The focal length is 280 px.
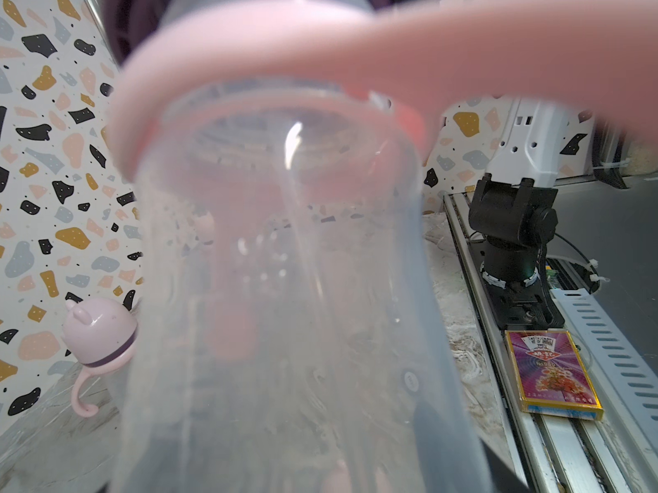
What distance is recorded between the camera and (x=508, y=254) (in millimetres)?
410

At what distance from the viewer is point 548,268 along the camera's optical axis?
469 mm

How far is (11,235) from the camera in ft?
1.453

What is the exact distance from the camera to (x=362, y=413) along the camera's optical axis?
0.074 m

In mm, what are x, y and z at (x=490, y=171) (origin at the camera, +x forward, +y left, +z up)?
(390, -211, 91)

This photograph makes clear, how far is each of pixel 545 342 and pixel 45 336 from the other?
0.807 m

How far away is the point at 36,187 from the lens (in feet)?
1.588

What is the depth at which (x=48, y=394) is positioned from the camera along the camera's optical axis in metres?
0.425

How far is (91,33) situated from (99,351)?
2.354 feet

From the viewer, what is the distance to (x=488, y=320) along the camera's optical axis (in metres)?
0.405

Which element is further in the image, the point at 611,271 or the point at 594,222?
the point at 594,222

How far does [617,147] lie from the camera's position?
2.103ft

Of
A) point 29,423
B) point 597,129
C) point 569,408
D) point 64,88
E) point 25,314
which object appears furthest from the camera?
point 597,129

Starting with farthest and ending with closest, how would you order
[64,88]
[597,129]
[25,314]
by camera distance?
[597,129] > [64,88] > [25,314]

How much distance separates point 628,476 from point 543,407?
2.56 inches

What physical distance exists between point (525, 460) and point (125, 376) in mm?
448

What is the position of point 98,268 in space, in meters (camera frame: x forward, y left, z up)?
(0.580, 0.524, -0.047)

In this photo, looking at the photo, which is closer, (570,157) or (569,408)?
(569,408)

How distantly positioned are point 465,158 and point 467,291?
384 mm

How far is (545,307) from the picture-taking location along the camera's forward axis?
0.397 m

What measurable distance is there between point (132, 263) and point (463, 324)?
0.737 meters

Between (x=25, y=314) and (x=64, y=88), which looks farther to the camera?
(x=64, y=88)

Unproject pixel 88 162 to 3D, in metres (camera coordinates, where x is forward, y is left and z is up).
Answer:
(0.577, 0.540, 0.176)
